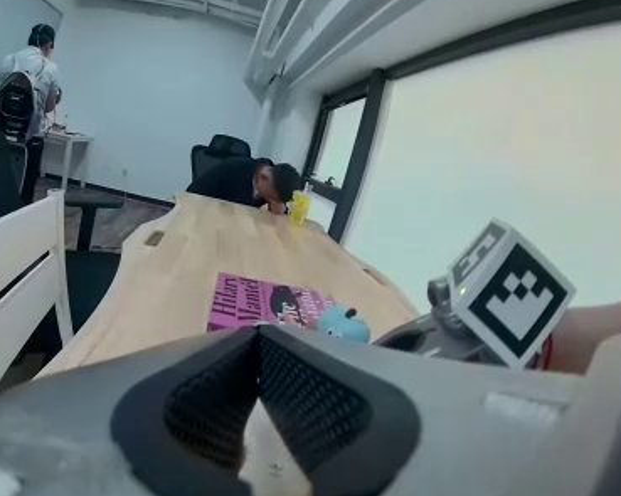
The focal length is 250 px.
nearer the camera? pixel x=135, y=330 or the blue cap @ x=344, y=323 Looks like the blue cap @ x=344, y=323.
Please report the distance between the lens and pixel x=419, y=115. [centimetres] Depth: 122.4 cm.
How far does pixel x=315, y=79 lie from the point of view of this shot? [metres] I'd say 1.820 m.
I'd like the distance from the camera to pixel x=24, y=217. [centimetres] 24.3 cm or so.
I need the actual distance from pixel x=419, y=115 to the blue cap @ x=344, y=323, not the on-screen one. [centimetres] 141.7 cm or so.
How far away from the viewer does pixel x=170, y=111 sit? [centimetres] Estimated at 258.6 cm.
